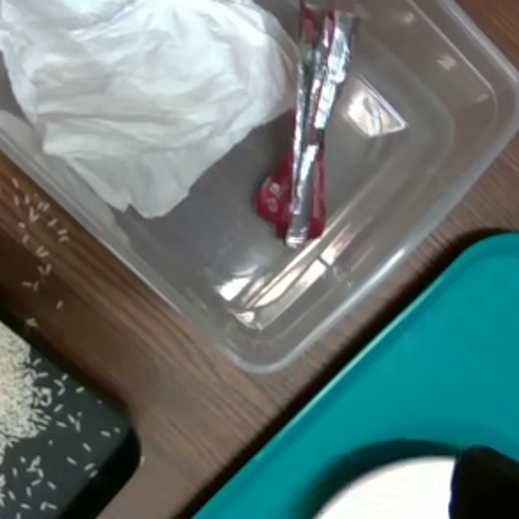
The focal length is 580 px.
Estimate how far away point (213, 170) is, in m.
0.354
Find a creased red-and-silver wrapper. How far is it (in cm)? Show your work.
Pixel: (291, 195)
Endpoints: (286, 241), (322, 9)
Apparent size = √((322 − 286)² + (241 − 9)²) = 235 px
True size ≈ 12.4 cm
Depth = focal length × true size ÷ apparent size = 580 × 12.4 ÷ 235 = 30.6 cm
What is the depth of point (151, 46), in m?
0.317
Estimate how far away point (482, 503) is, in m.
0.087
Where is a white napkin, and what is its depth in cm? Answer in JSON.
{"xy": [149, 57], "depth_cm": 31.7}
